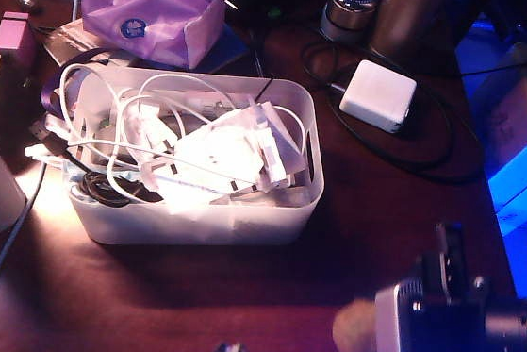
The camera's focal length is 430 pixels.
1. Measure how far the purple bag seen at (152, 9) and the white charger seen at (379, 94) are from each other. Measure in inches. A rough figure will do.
About 11in, straight-line.
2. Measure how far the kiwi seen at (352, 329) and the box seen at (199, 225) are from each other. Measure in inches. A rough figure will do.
About 6in, straight-line.
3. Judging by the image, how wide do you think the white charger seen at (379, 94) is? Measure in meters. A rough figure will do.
Maybe 0.08m.
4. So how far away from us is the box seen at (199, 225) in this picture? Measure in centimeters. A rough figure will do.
About 39cm from the camera.
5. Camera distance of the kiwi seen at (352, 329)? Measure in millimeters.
371mm from the camera.
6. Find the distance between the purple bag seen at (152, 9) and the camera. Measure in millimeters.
Close to 469mm.
